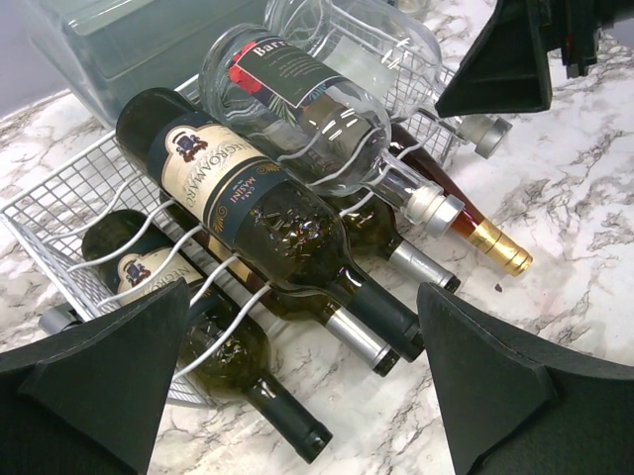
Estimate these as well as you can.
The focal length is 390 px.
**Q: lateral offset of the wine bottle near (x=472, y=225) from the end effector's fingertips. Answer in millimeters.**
That's 165 mm to the right.

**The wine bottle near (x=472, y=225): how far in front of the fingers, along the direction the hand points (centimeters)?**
Estimated 19.2 cm.

